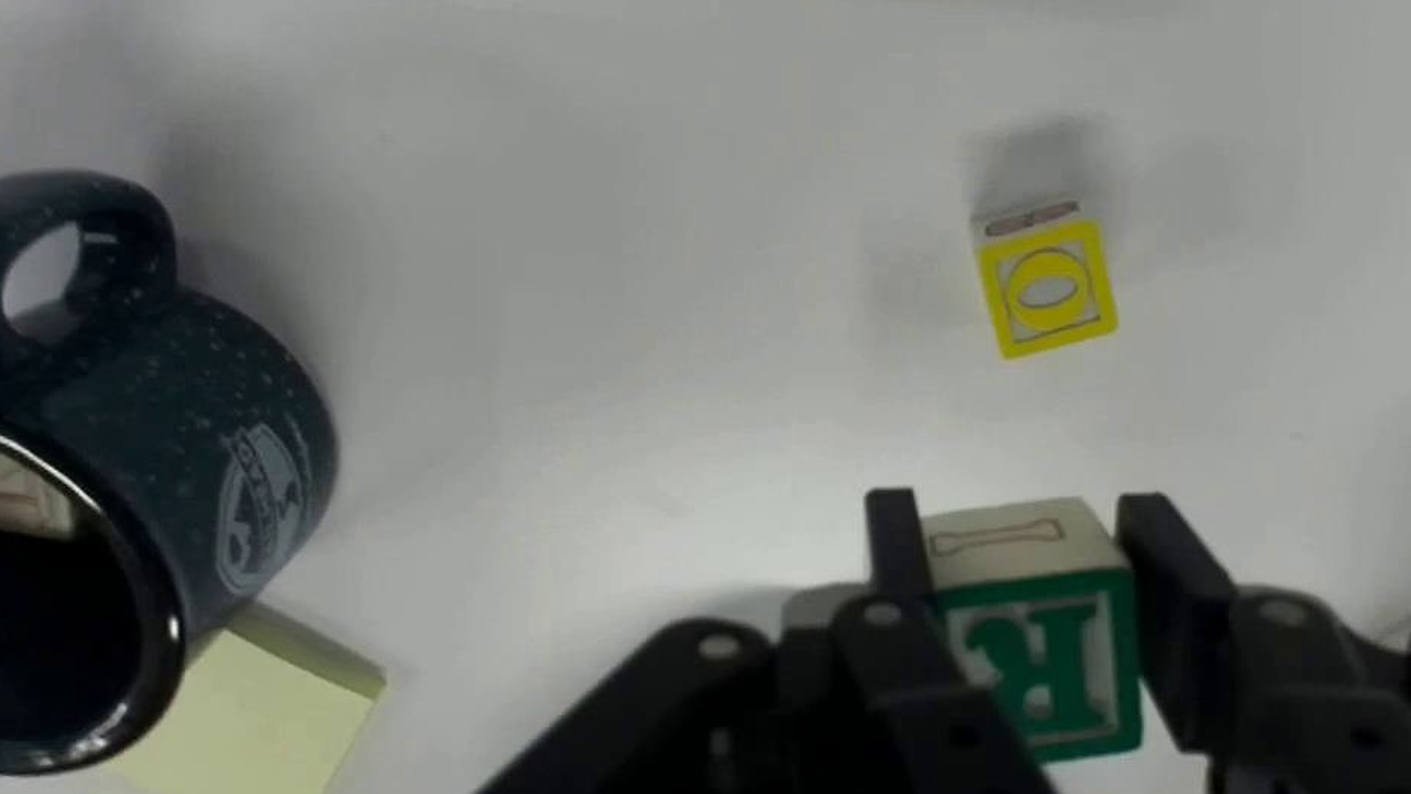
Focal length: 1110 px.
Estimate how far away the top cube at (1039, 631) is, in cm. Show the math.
Physical size ~ 4.0 cm
Endpoints: (1021, 503), (1058, 762)
Apparent size = sqrt((1058 - 1021)**2 + (762 - 503)**2) = 262 px
Depth = focal length * physical size / apparent size = 1110 * 4.0 / 262 = 16.9 cm
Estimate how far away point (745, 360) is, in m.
0.322
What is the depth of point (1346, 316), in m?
0.307
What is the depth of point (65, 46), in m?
0.296
